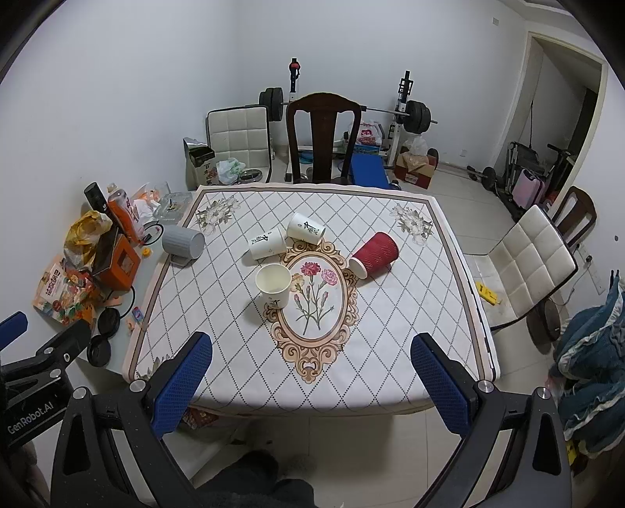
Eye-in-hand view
3D dist the point at [191, 93] to the point at [394, 180]: 1.87 metres
the point at [343, 131] distance from viewpoint: 2.11 metres
the point at [225, 91] / the point at [246, 458] distance: 2.26 metres
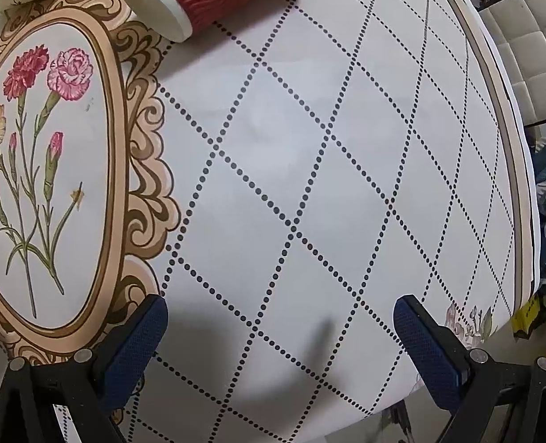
3D dist the point at [418, 128] to the point at [218, 263]: 0.17 metres
the point at [304, 400] distance from viewpoint: 0.16 metres
the point at [445, 390] / the point at [233, 185] distance: 0.14 metres
